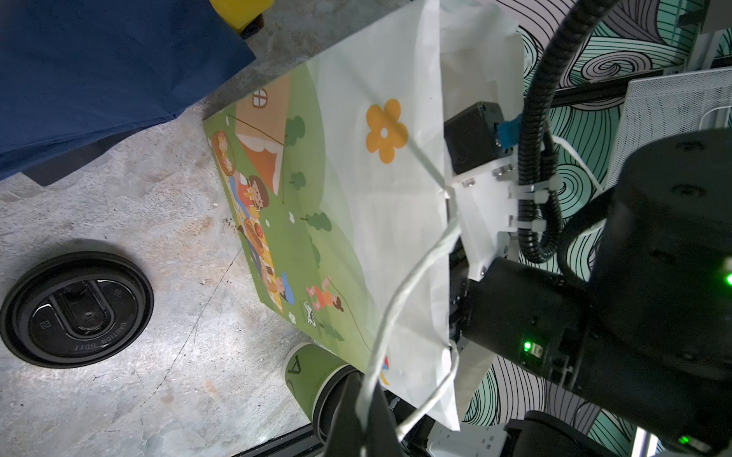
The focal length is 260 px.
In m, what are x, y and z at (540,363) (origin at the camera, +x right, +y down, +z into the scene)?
(0.094, 0.069, 0.143)

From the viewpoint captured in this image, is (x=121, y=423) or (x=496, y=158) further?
(x=121, y=423)

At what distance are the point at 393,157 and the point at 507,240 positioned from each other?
0.343 ft

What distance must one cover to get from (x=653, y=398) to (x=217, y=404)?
1.279 feet

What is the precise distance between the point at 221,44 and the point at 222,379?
338mm

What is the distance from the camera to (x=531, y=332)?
0.472 feet

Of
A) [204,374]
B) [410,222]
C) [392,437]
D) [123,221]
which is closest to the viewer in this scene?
[392,437]

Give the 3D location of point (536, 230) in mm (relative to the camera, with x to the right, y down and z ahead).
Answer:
(96, 1, 150)

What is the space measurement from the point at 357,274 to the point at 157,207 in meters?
0.23

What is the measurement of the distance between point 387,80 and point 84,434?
37.7 centimetres

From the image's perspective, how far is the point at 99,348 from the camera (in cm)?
21.4

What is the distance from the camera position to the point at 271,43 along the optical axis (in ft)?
1.04

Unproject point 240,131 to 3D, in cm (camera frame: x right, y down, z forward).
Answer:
(-10.5, -7.6, 21.8)

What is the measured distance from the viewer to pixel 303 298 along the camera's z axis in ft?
0.74

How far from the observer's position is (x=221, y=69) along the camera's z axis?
221 millimetres

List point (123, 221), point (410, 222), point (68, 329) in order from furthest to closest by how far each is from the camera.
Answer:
1. point (123, 221)
2. point (68, 329)
3. point (410, 222)

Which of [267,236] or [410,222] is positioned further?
[267,236]

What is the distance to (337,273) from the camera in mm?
169

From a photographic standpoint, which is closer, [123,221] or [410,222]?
[410,222]

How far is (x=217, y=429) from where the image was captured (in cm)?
31.4

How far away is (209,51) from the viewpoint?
221 millimetres

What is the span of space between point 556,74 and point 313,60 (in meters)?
0.10

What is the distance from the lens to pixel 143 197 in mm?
245
